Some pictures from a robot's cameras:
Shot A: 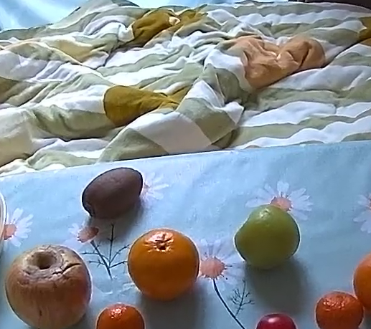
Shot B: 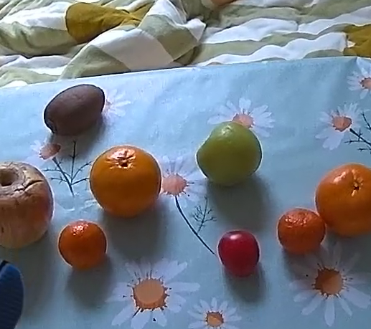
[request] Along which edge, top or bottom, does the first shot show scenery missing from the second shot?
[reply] top
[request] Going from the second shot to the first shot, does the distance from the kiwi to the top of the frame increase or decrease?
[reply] increase
